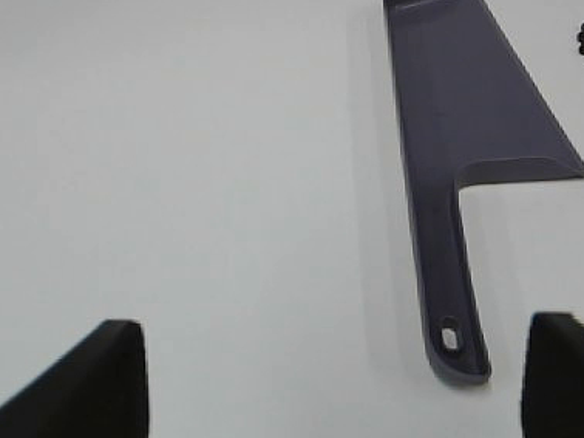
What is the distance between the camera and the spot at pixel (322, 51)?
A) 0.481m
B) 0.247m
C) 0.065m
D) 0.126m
A
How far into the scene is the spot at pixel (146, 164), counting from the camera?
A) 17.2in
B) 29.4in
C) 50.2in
A
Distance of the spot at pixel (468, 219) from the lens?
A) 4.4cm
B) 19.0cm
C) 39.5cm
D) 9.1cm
C
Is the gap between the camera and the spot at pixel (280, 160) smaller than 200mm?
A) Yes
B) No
B
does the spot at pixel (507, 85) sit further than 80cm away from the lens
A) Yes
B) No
B
